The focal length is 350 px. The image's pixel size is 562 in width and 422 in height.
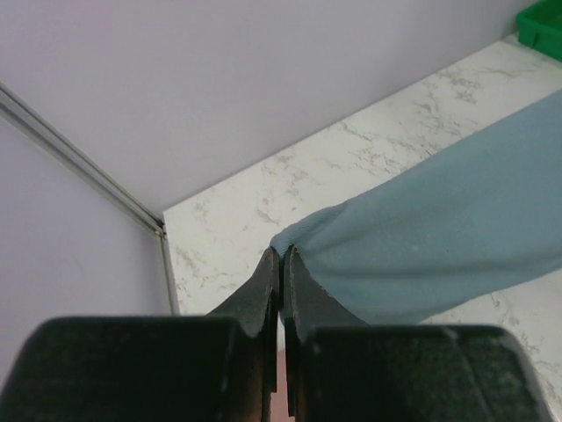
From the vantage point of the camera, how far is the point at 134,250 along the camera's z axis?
28.38 inches

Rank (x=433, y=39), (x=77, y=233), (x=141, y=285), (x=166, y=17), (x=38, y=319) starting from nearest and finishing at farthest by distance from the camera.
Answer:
1. (x=38, y=319)
2. (x=166, y=17)
3. (x=77, y=233)
4. (x=141, y=285)
5. (x=433, y=39)

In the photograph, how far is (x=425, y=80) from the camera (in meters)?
0.803

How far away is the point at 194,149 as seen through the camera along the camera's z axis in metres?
0.738

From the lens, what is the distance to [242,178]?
2.669 ft

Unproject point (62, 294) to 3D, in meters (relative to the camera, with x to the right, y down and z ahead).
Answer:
(-0.315, 0.116, 0.480)

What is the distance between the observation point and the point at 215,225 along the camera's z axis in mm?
763

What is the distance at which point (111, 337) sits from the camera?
0.109 feet

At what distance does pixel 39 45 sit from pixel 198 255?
0.447 metres

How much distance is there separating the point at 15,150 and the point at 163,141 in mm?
248

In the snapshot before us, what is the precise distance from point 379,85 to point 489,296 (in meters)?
0.501

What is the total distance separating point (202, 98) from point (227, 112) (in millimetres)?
61

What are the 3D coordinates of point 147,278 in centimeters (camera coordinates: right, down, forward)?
(-28.9, 13.7, 71.5)

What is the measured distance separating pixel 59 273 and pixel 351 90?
25.79 inches

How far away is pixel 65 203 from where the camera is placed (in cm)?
57.8

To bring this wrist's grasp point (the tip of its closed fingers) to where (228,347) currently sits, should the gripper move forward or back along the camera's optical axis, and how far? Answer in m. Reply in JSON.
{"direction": "back", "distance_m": 0.113}

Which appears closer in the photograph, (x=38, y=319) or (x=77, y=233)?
(x=38, y=319)

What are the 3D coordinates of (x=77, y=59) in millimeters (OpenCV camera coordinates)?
(-328, -241, 537)

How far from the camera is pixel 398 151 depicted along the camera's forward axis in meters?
0.718

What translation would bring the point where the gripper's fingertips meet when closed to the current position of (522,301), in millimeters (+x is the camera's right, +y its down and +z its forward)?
(353, 113, 356)

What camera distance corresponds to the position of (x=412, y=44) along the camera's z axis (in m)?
0.731

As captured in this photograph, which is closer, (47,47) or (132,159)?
(47,47)

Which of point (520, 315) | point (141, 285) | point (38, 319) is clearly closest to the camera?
point (38, 319)

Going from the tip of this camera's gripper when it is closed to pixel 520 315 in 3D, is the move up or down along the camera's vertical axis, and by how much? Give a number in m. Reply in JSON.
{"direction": "down", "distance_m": 0.131}

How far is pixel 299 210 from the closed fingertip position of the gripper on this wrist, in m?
0.567

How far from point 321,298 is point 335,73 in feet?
2.320

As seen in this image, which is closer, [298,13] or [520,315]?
[520,315]
